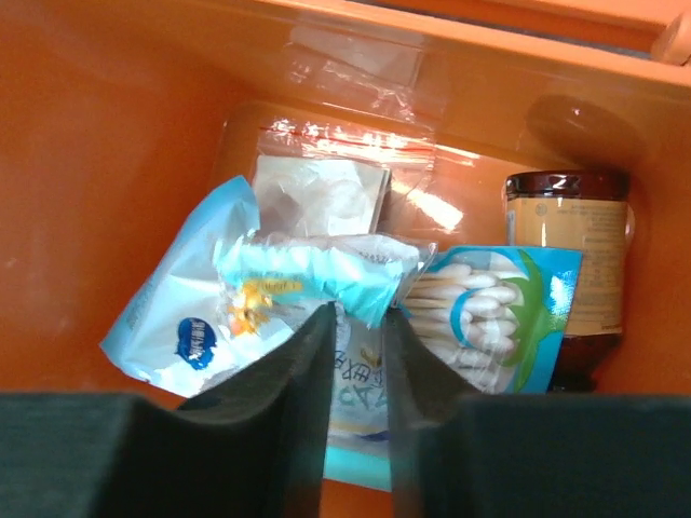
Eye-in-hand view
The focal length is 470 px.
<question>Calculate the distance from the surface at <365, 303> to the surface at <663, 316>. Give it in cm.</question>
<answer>9.3 cm</answer>
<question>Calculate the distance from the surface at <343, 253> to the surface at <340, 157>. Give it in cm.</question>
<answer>9.1 cm</answer>
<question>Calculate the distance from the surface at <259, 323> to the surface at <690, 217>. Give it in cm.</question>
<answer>13.4 cm</answer>
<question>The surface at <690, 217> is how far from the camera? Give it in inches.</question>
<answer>5.1 in</answer>
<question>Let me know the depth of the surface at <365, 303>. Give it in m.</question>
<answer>0.142 m</answer>
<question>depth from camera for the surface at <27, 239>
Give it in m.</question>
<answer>0.164 m</answer>
